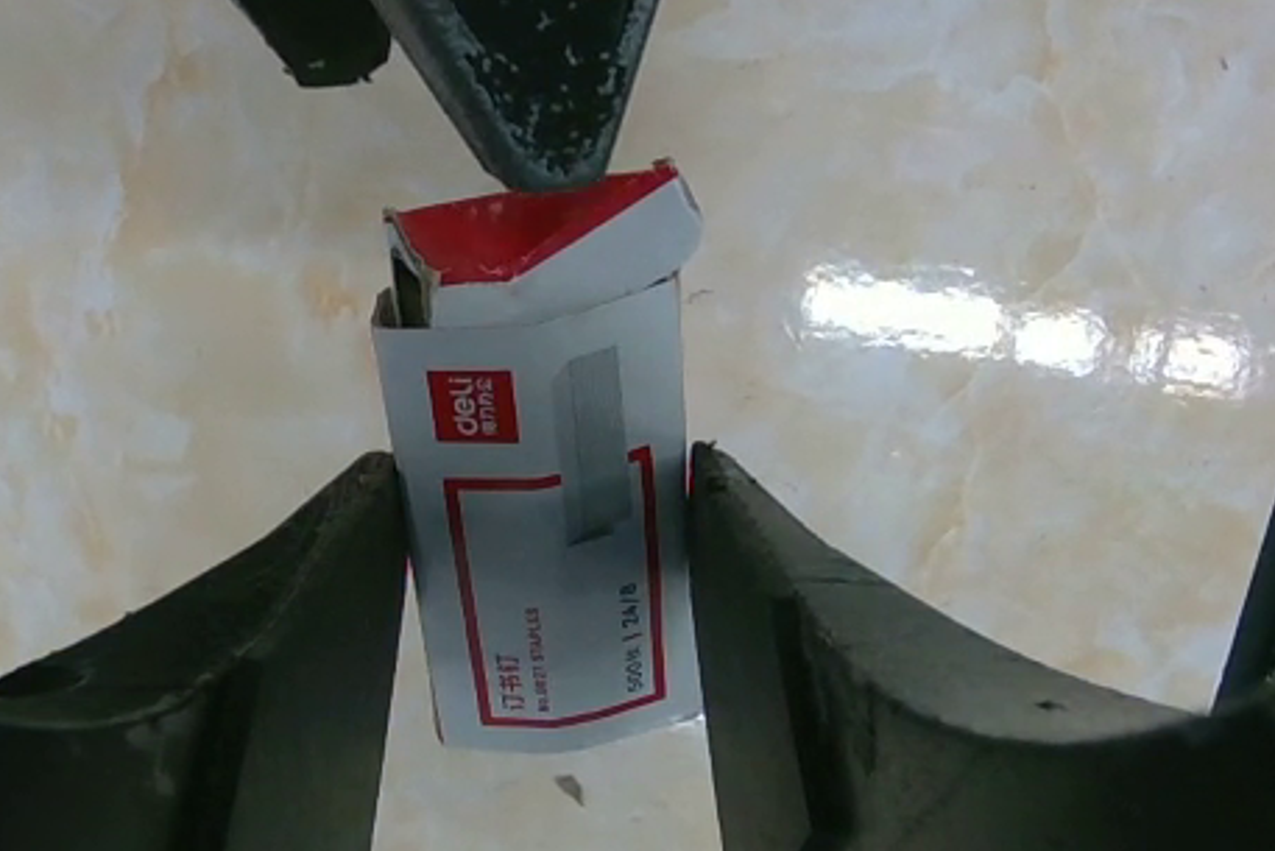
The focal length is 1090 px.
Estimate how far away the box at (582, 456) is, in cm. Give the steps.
Actual span ≈ 3.5 cm
Opposite edges: (397, 456), (684, 456)
Span in pixels = 684 − 397 = 287 px
Depth = focal length × actual span / span in pixels = 1090 × 3.5 / 287 = 13.3 cm
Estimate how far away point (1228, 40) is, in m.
0.212
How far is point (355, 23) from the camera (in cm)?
13.7
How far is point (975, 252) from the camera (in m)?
0.226
